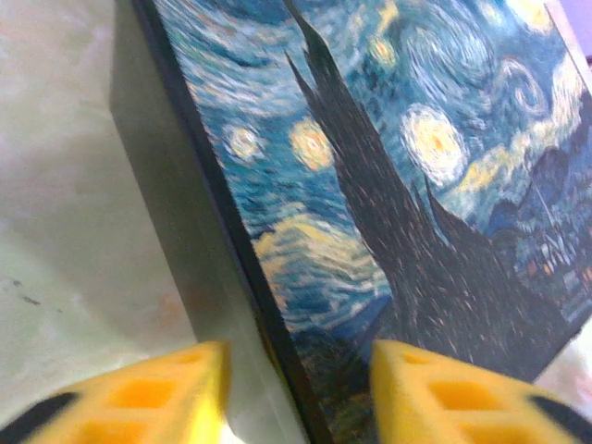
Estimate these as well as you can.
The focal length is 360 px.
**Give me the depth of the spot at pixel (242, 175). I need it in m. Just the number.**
0.090

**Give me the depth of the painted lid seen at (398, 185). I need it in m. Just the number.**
0.115

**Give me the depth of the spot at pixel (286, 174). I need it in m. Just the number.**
0.096

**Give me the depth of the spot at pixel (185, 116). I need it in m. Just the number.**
0.088

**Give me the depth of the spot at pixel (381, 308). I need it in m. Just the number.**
0.100

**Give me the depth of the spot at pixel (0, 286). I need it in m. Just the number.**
0.132

